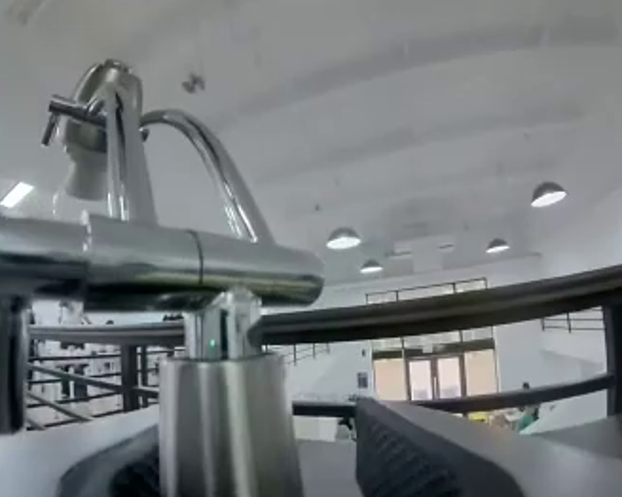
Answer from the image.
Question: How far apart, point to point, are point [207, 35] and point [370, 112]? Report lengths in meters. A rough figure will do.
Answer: Around 2.34 m.

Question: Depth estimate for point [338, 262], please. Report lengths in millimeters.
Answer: Around 7433 mm.

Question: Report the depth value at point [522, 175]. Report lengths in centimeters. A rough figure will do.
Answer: Around 497 cm.

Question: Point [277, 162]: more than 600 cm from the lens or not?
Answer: No.

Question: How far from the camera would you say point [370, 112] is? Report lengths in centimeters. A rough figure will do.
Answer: Around 379 cm.

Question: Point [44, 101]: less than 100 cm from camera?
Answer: No.

